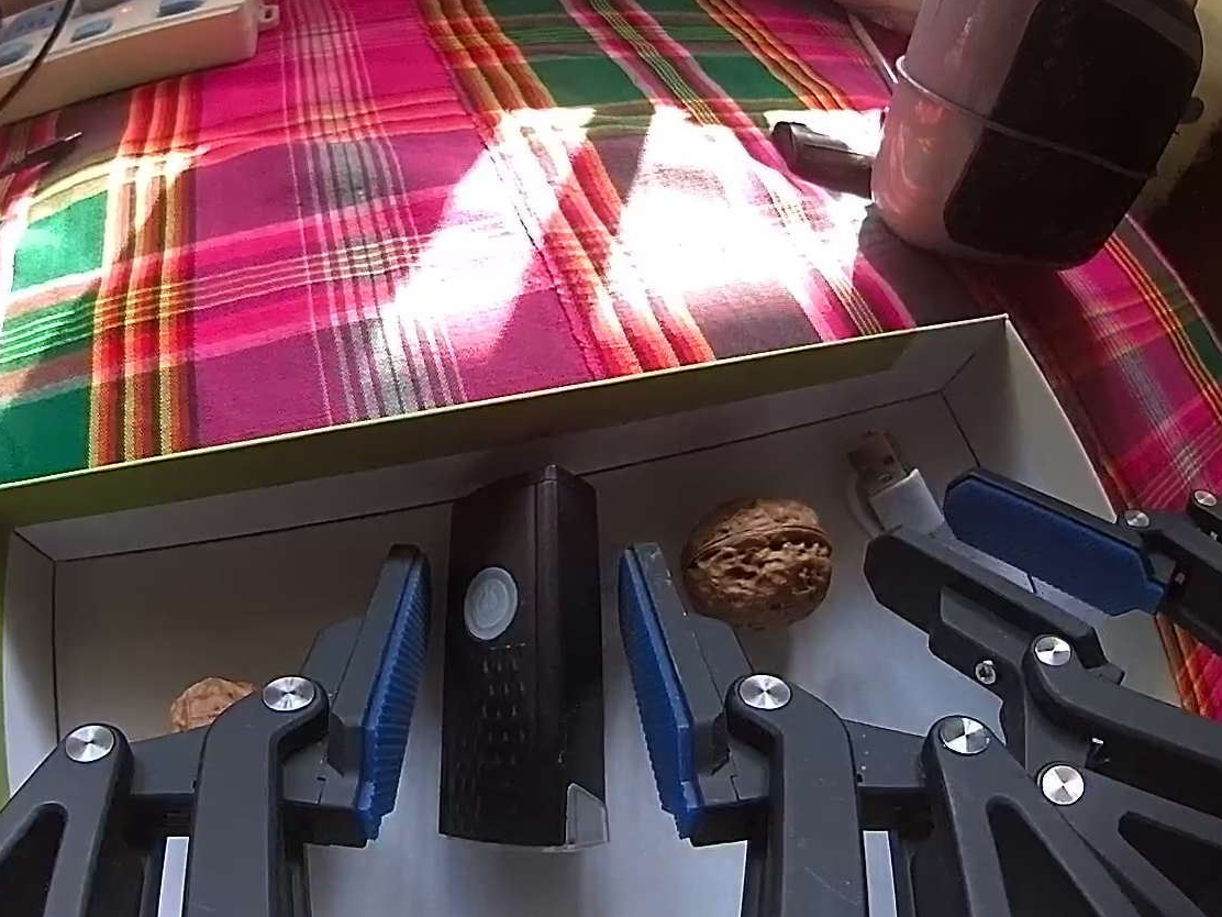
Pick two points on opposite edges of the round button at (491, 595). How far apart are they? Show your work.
Physical span ≈ 1.3 cm
Edge pixels: (491, 566), (491, 640)
Apparent span = 640 - 566 = 74 px
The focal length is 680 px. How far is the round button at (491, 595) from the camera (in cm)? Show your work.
Depth = focal length * physical span / apparent span = 680 * 1.3 / 74 = 11.9 cm
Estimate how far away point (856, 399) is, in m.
0.155
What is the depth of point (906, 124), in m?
0.176
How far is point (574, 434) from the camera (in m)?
0.132
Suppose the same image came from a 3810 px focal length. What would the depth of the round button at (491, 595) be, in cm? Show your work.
Depth = focal length * physical span / apparent span = 3810 * 1.3 / 74 = 66.9 cm
